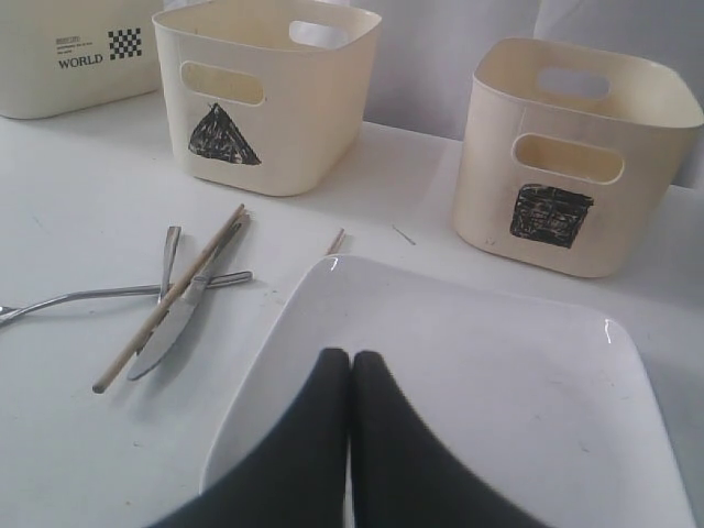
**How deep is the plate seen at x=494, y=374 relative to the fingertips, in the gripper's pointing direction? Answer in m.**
0.206 m

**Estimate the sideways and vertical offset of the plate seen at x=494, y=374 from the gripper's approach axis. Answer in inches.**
right 3.9 in; down 5.4 in

